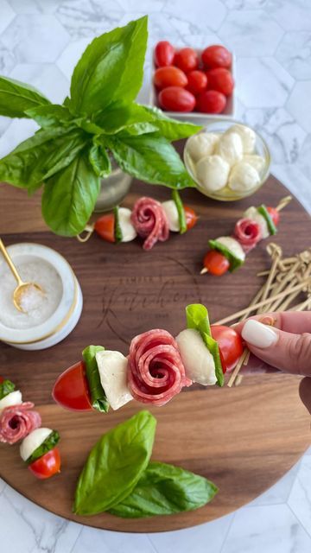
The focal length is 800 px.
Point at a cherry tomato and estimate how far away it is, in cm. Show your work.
Location: (72, 389)
Endpoints: (72, 365), (73, 410)
Apparent size = √((73 - 72)² + (410 - 365)²) = 45 px
Actual size ≈ 2.7 cm
Depth = focal length × actual size / apparent size = 800 × 2.7 / 45 = 48.0 cm
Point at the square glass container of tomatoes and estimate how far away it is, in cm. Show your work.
Location: (195, 112)
Endpoints: (150, 88), (235, 104)
Apparent size = √((235 - 150)² + (104 - 88)²) = 86 px
Actual size ≈ 8.6 cm
Depth = focal length × actual size / apparent size = 800 × 8.6 / 86 = 80.0 cm
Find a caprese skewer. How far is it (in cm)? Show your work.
Location: (151, 366)
Endpoints: (53, 396), (239, 339)
Apparent size = √((239 - 53)² + (396 - 339)²) = 195 px
Actual size ≈ 11.3 cm
Depth = focal length × actual size / apparent size = 800 × 11.3 / 195 = 46.4 cm
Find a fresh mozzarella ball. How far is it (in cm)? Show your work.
Location: (114, 377)
Endpoints: (107, 350), (121, 406)
Apparent size = √((121 - 107)² + (406 - 350)²) = 58 px
Actual size ≈ 3.4 cm
Depth = focal length × actual size / apparent size = 800 × 3.4 / 58 = 46.9 cm
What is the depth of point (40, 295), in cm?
60.6
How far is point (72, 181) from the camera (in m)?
0.569
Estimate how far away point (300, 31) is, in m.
0.954
